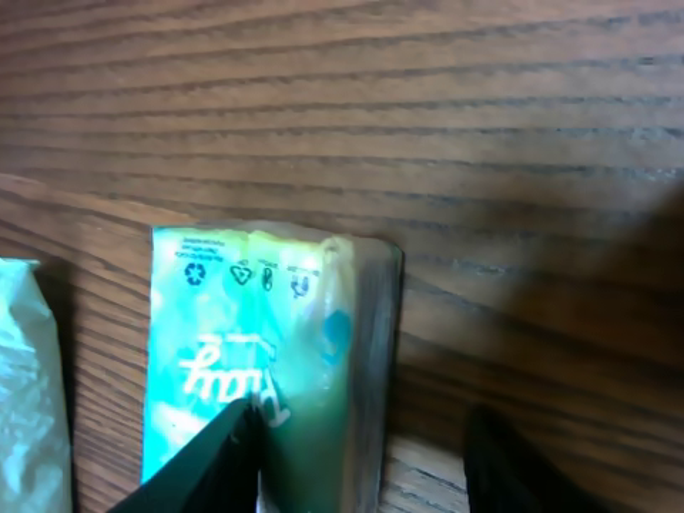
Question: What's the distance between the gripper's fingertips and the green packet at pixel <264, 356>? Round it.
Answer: The green packet at pixel <264, 356> is 3 cm away.

